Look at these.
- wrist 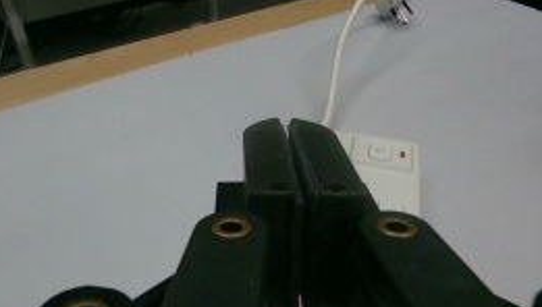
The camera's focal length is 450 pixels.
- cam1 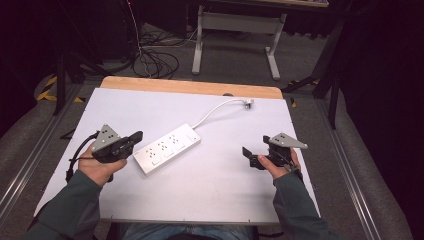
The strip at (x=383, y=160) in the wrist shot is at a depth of 28.3cm.
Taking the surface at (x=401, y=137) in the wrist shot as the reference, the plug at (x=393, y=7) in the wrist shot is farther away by 15.2cm.
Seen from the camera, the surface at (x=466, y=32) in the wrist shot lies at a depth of 51.1cm.
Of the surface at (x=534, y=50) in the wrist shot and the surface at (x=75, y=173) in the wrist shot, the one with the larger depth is the surface at (x=534, y=50) in the wrist shot.
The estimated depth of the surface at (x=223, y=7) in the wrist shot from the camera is 222.3cm.
